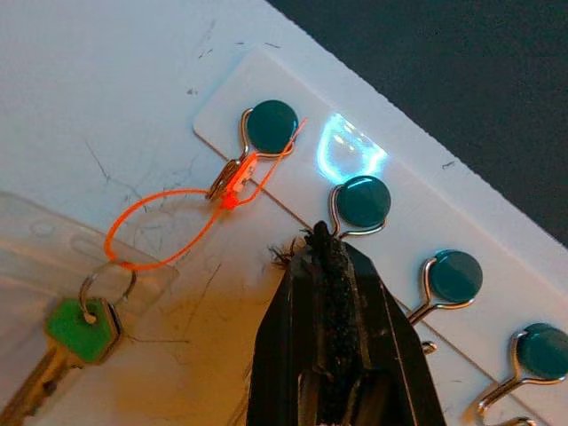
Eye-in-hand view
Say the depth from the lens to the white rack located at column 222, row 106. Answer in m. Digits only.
0.138
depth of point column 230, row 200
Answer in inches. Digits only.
5.2
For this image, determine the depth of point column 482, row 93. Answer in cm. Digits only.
14.7
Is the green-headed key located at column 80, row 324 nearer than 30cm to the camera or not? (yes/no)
yes
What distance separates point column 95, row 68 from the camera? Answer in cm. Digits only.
14.2
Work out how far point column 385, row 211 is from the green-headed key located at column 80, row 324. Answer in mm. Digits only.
119
